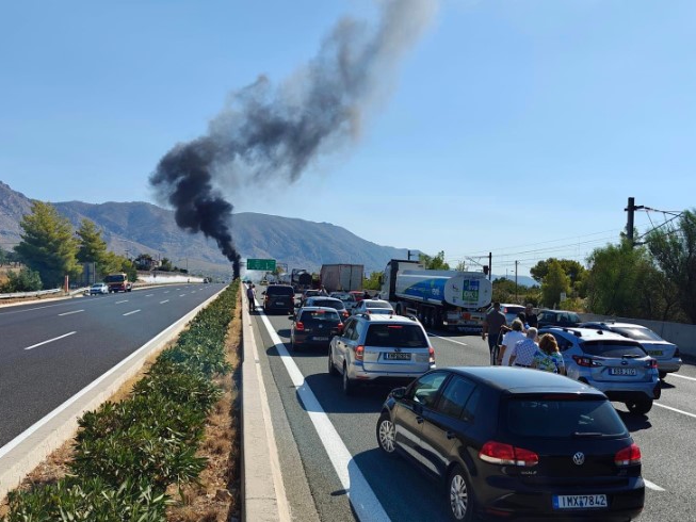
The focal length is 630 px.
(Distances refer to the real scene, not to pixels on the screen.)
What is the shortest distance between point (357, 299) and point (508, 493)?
37016 millimetres

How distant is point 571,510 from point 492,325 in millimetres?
11642

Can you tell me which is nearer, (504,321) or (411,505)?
(411,505)

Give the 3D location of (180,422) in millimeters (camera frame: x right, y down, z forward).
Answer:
(-1831, 1768, 6914)

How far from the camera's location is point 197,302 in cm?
4809

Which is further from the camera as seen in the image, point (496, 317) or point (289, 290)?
point (289, 290)

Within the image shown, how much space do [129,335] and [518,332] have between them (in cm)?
1532

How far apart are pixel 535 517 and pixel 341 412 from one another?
18.9 ft

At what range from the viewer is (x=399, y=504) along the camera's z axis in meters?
6.41

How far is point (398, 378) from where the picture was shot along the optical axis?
12.1 meters

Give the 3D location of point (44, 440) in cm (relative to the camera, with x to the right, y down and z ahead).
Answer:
(-370, 219, 770)

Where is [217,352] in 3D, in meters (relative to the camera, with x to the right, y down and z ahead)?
(-2.73, 1.91, 13.25)

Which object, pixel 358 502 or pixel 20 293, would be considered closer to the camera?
pixel 358 502

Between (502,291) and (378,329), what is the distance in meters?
64.9

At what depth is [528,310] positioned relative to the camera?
2731cm

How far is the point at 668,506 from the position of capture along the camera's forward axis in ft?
21.5

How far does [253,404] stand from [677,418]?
771 centimetres

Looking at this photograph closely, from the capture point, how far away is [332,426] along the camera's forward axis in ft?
32.0

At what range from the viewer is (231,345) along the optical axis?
19.5m

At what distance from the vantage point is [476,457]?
5652 mm

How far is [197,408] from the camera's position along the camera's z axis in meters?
8.42

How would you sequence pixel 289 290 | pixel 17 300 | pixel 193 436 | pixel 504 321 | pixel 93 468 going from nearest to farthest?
pixel 93 468
pixel 193 436
pixel 504 321
pixel 289 290
pixel 17 300

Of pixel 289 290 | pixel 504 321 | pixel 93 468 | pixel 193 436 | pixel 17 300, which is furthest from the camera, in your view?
pixel 17 300
